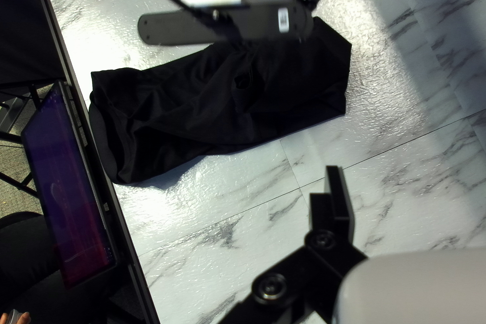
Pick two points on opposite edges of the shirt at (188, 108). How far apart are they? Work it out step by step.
Real size ≈ 45.4 cm
Edges: (94, 132), (349, 69)
Apparent size = sqrt((349 - 94)^2 + (132 - 69)^2) = 263 px
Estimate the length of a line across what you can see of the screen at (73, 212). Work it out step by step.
Real size ≈ 34.0 cm
Edges: (41, 105), (92, 276)
Apparent size = sqrt((92 - 41)^2 + (276 - 105)^2) = 178 px
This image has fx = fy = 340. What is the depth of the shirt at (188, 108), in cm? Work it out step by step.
Distance from the camera = focal length * real size / apparent size = 340 * 45.4 / 263 = 58.7 cm
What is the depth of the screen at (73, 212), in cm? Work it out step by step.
Distance from the camera = focal length * real size / apparent size = 340 * 34.0 / 178 = 64.9 cm
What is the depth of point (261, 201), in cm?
58.2
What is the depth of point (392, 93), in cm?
58.5
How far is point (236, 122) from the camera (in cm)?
57.8
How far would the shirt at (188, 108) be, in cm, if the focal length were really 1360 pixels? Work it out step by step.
Distance from the camera = focal length * real size / apparent size = 1360 * 45.4 / 263 = 234.8 cm
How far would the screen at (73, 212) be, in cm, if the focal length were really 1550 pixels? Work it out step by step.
Distance from the camera = focal length * real size / apparent size = 1550 * 34.0 / 178 = 296.1 cm
